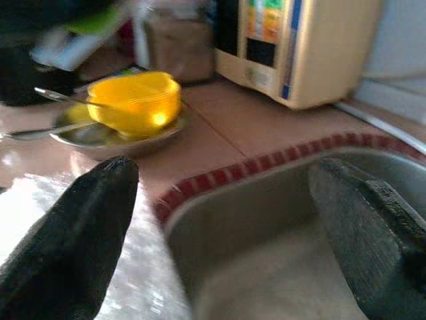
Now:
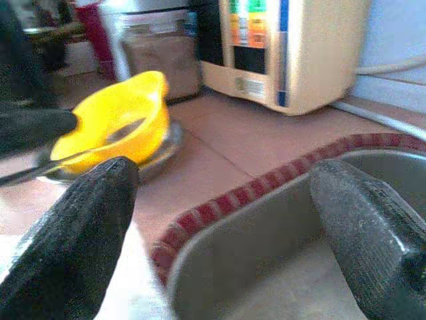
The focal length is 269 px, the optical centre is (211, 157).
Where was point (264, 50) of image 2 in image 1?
[274, 45]
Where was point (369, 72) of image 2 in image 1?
[373, 78]
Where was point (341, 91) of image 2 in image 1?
[343, 91]
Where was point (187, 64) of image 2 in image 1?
[203, 50]
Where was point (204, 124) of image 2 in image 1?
[211, 108]
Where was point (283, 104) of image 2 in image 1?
[287, 97]
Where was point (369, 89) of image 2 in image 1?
[372, 94]
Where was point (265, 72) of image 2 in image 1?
[273, 65]
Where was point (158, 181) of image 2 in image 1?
[163, 151]
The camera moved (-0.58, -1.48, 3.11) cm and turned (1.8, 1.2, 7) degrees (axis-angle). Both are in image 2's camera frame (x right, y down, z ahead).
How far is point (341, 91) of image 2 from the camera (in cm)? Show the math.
Same point in image 1: (343, 91)
Lens distortion: small
Without the rotation = (343, 91) rotated by (-1.8, -1.2, -7) degrees = (327, 86)
Shift in x = 327 - 341 = -14 px
Pixels from centre = 327 - 211 = 116 px
Depth = (focal length * move right - pixels from centre * move ahead) / shift = (269 * (-0.58) - 116 * 3.11) / (-14) = (-156.02 - 360.76) / (-14) = -516.78 / (-14) = 36.9 cm
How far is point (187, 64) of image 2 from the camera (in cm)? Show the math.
Same point in image 1: (203, 50)
Lens distortion: small
Without the rotation = (203, 50) rotated by (-1.8, -1.2, -7) degrees = (185, 62)
Shift in x = 185 - 187 = -2 px, too small to triangulate
Estimated depth ≈ 44.9 cm
